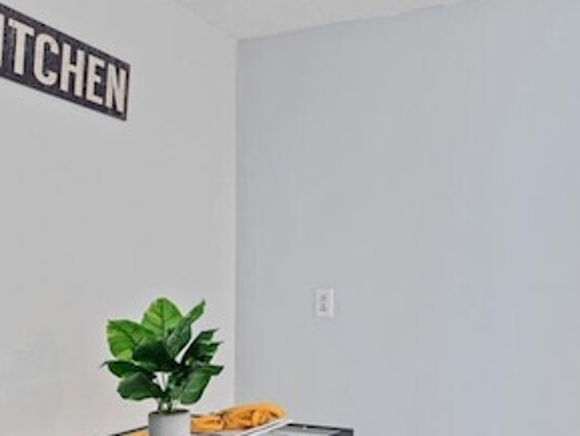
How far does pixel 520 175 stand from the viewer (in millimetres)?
2364

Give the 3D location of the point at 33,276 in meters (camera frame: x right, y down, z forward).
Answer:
(-0.78, 0.20, 2.14)

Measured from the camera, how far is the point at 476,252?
7.94 ft

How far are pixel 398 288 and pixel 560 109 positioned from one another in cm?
96

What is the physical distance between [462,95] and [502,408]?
4.15 feet

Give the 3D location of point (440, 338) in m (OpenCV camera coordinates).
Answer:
(0.61, 0.49, 2.46)

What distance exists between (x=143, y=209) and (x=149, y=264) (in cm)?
21

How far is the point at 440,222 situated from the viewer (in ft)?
8.26

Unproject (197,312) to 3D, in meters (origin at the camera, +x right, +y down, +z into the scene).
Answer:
(-0.23, 0.25, 1.65)

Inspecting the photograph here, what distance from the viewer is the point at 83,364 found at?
7.37 feet

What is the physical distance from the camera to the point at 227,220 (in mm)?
2984

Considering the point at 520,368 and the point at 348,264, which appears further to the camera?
the point at 348,264

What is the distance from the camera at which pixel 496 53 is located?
2.48 meters

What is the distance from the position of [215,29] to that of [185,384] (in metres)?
1.86

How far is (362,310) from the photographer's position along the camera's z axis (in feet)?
8.73

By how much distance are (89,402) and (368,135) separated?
1497 mm

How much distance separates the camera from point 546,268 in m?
2.27

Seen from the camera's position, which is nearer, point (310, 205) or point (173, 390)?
point (173, 390)

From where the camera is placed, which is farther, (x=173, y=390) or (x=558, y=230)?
(x=558, y=230)

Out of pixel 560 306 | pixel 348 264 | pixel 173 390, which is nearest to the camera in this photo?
pixel 173 390

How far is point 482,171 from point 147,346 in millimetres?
1476

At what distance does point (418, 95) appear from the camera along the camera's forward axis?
2635 millimetres

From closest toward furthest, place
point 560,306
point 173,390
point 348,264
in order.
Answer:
point 173,390 < point 560,306 < point 348,264
